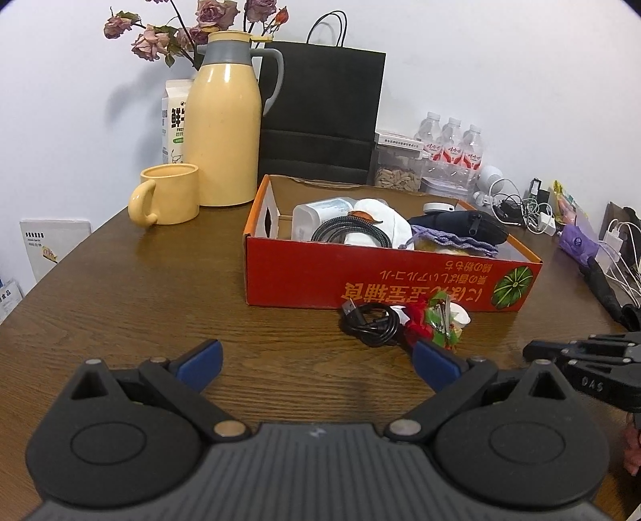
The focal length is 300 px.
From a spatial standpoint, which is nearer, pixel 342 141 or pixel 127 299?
pixel 127 299

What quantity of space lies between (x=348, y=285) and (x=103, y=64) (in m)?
0.872

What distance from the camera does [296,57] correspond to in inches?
19.49

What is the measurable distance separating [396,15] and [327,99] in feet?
1.050

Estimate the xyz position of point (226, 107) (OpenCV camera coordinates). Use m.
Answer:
(-0.145, -0.250, 0.406)

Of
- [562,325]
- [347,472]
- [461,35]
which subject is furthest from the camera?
[461,35]

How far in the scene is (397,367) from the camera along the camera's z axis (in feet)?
0.733

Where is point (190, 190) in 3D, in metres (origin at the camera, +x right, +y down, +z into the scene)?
(-0.192, -0.115, 0.410)

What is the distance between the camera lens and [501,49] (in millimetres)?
535

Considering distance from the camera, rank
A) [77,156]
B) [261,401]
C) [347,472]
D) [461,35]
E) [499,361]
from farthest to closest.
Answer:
[77,156]
[461,35]
[499,361]
[261,401]
[347,472]

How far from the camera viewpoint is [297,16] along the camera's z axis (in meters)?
0.515

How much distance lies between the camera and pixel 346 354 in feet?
0.759

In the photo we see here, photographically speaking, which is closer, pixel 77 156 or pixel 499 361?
pixel 499 361

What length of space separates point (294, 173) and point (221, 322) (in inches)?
17.12

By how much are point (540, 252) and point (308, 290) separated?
561 millimetres

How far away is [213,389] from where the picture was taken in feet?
0.607

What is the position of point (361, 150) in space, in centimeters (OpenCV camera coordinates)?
(8.9, -24.1, 58.1)

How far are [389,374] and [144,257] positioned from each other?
0.301 m

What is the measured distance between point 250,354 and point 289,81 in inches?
20.99

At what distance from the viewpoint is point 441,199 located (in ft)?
1.515

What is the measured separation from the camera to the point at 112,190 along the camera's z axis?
2.277 feet

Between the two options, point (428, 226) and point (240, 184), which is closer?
point (428, 226)

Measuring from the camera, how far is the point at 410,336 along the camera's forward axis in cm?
22.6
